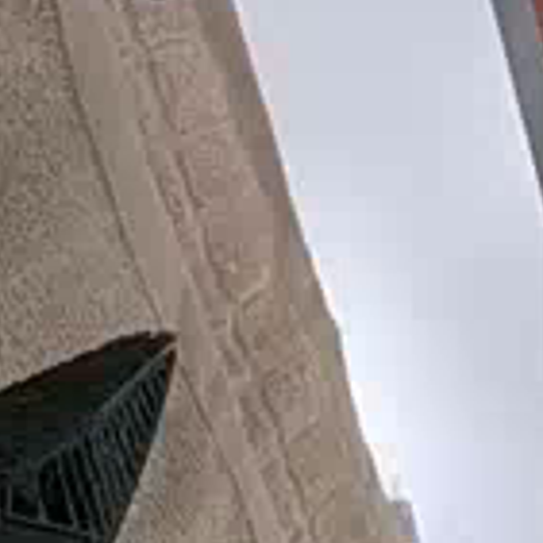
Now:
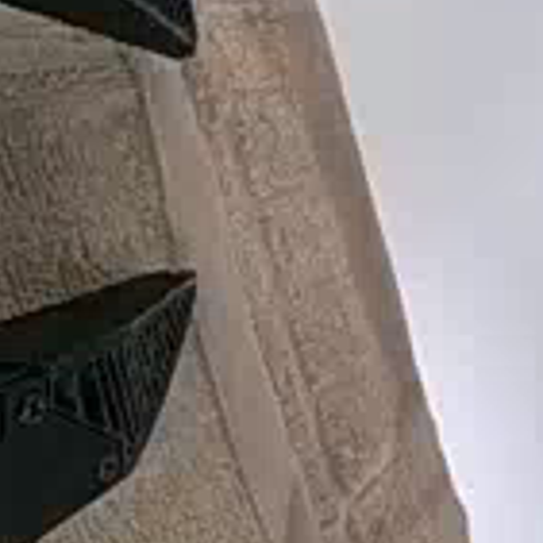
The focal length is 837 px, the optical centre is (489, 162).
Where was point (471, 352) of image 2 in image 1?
[344, 199]
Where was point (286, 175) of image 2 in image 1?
[172, 25]
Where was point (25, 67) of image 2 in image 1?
out of view
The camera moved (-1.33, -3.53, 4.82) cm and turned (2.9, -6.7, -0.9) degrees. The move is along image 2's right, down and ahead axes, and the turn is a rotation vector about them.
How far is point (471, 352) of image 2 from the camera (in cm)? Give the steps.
Match in image 1: (344, 199)
Lens distortion: small
Without the rotation = (344, 199) rotated by (-2.9, 6.7, 0.9) degrees = (442, 239)
Disparity in y = 239 - 352 = -113 px
Pixels from centre = 239 - 162 = 77 px
Depth = (focal length * move down - pixels from centre * move ahead) / disparity = (837 * (-3.53) - 77 * 4.82) / (-113) = (-2954.61 - 371.14) / (-113) = -3325.75 / (-113) = 29.4 cm
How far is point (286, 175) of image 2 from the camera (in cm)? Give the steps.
Match in image 1: (172, 25)
Lens distortion: small
Without the rotation = (172, 25) rotated by (-2.9, 6.7, 0.9) degrees = (283, 68)
Disparity in y = 68 - 175 = -107 px
Pixels from centre = 68 - 162 = -94 px
Depth = (focal length * move down - pixels from centre * move ahead) / disparity = (837 * (-3.53) - (-94) * 4.82) / (-107) = (-2954.61 - (-453.08)) / (-107) = -2501.53 / (-107) = 23.4 cm
